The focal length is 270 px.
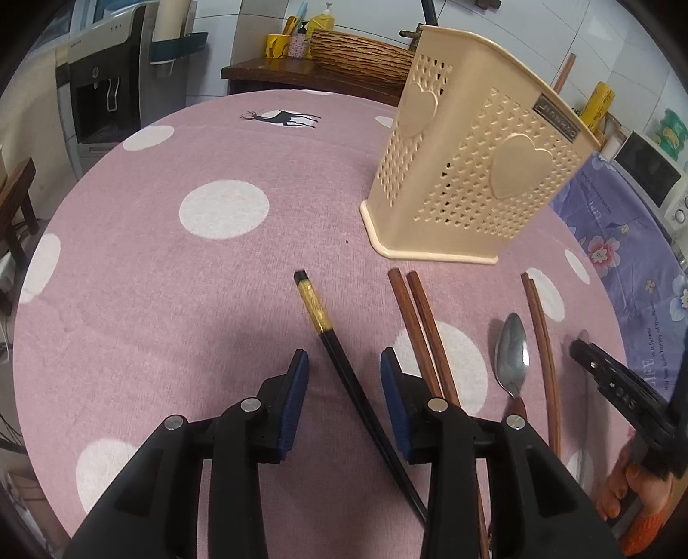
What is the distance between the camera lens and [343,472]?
0.336 feet

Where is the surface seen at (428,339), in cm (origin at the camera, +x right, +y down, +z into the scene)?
(5.2, 3.1, 15.4)

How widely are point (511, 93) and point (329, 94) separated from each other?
1.445 feet

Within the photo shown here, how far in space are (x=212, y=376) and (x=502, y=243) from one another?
0.235 meters

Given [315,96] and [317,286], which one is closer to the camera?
[317,286]

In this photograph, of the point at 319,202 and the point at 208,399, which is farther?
the point at 319,202

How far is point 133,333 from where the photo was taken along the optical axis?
10.9 centimetres

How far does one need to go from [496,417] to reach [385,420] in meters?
0.080

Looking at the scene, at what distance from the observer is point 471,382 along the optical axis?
0.480 ft

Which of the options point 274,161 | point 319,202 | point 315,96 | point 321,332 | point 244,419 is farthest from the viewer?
point 315,96

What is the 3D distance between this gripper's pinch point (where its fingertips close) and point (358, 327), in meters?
0.024

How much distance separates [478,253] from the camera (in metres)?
0.206

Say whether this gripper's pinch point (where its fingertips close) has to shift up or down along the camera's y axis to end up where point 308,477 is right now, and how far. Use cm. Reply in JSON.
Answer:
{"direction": "down", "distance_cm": 5.2}

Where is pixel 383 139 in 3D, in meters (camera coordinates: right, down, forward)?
(0.053, -0.204, 0.318)

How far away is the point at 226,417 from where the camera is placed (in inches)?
2.66

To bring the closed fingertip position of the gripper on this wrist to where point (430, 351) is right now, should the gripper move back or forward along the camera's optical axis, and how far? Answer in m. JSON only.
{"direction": "forward", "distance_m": 0.021}

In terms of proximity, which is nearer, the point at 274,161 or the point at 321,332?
the point at 321,332

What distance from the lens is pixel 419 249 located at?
0.618 feet

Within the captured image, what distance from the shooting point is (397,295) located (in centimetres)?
16.7

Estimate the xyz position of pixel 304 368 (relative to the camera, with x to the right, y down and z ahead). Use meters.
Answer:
(-0.017, 0.033, 0.106)

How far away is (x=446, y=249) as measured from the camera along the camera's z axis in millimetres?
194

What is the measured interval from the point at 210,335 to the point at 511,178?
200mm

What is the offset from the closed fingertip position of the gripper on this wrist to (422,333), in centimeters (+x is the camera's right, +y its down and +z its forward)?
(4.6, -0.8, 2.0)

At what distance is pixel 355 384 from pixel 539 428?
0.151 metres

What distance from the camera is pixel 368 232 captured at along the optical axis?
0.194m

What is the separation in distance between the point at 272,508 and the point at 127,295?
0.460 feet

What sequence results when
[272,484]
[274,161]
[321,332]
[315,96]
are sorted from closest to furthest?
[272,484] → [321,332] → [274,161] → [315,96]
